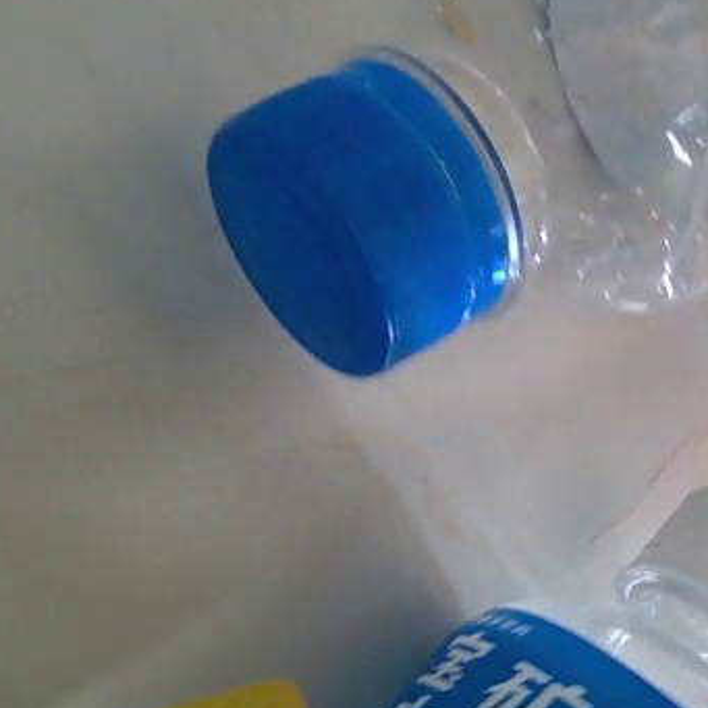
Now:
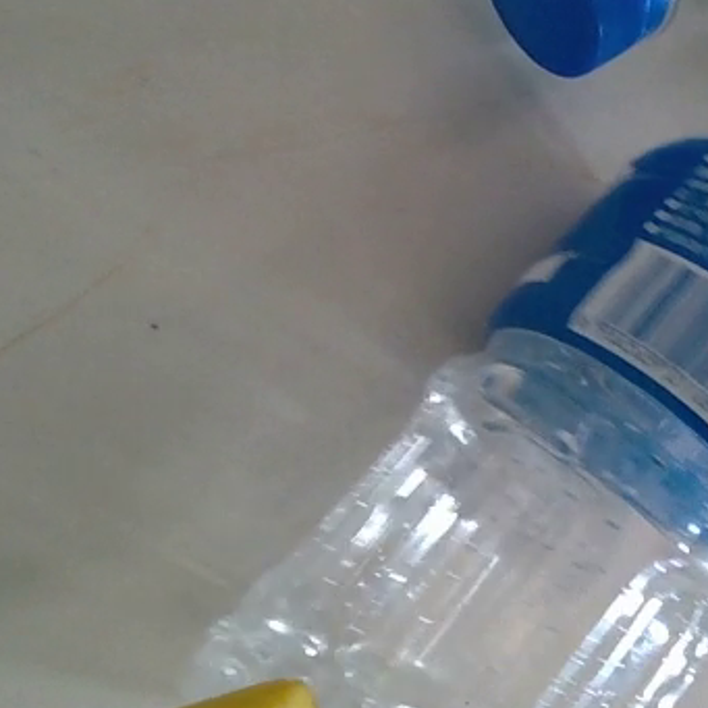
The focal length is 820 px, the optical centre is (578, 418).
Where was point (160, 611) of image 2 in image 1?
out of view
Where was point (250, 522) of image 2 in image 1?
out of view
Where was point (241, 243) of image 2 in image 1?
out of view
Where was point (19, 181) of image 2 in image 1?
out of view
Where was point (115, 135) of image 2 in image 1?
out of view
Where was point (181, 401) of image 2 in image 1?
out of view
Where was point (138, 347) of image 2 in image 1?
out of view
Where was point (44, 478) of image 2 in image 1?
out of view
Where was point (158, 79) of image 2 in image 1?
out of view
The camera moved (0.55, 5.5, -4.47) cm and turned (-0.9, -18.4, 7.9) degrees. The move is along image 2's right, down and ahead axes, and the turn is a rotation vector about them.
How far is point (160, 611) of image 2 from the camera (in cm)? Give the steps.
Same point in image 1: out of view, so can't triangulate
Depth by eye: about 13.7 cm
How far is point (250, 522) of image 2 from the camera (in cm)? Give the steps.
Same point in image 1: out of view, so can't triangulate
Depth by eye: about 14.3 cm
